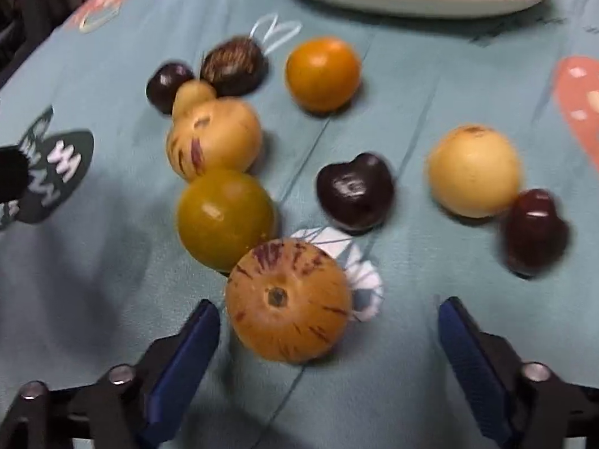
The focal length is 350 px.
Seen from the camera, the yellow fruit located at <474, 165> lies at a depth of four inches.
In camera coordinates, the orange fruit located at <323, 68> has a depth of six inches.
